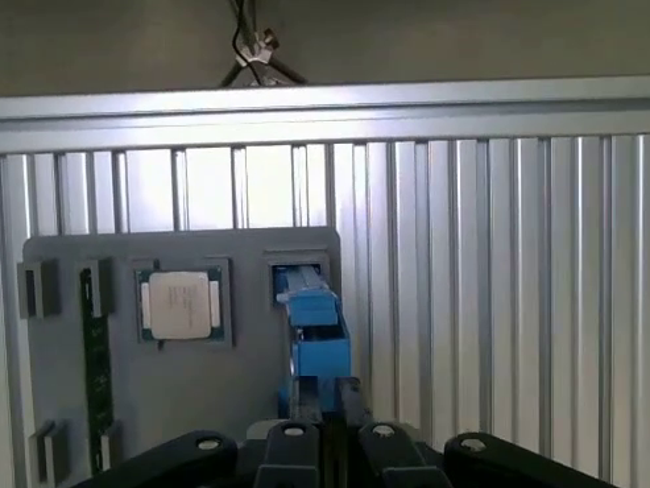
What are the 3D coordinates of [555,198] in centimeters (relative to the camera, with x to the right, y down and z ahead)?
(15.0, -3.0, 34.9)

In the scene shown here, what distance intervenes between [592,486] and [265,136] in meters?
0.28

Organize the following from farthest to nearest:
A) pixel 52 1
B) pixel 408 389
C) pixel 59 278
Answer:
pixel 52 1 > pixel 408 389 > pixel 59 278

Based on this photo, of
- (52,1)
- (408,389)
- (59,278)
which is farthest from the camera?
(52,1)

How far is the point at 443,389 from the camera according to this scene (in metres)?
0.35

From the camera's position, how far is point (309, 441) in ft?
0.34

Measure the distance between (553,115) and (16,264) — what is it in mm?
366

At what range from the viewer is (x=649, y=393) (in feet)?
1.18

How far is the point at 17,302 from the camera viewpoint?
331 millimetres

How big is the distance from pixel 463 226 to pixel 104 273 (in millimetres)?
231

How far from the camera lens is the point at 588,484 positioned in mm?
91

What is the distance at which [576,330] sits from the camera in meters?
0.35

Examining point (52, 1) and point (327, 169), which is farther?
point (52, 1)

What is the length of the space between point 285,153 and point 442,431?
21.2cm

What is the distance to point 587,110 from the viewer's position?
0.35 metres

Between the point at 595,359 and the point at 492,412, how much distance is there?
7.6 cm

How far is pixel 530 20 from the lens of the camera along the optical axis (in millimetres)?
1156

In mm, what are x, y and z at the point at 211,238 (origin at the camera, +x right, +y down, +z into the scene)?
(-73, -4, 330)

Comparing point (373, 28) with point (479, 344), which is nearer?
point (479, 344)

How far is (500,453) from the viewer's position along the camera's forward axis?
0.10 metres

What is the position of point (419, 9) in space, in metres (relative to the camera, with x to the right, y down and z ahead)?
(0.207, -0.514, 1.141)

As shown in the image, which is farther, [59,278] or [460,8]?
[460,8]

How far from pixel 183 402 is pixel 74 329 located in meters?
0.09
